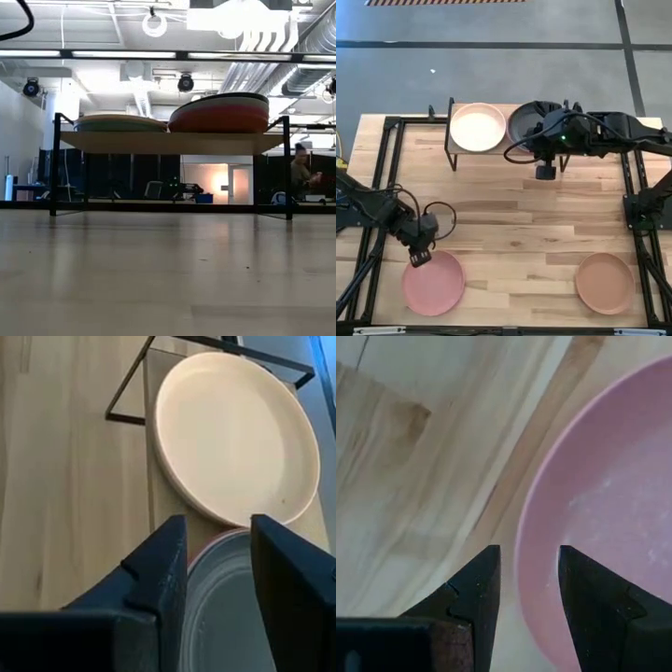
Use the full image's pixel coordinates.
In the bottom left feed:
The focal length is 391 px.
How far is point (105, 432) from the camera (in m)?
0.509
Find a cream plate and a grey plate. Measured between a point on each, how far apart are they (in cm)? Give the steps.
Cream plate: at (236, 437), depth: about 40.5 cm
Grey plate: at (216, 589), depth: about 29.3 cm
Gap across the image: about 12.6 cm
Depth gap = 40.5 - 29.3 = 11.2 cm
Total distance = sqrt(gap across the image^2 + depth gap^2) = sqrt(12.6^2 + 11.2^2) = 16.9 cm
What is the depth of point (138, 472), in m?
0.509
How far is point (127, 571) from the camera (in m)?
0.071
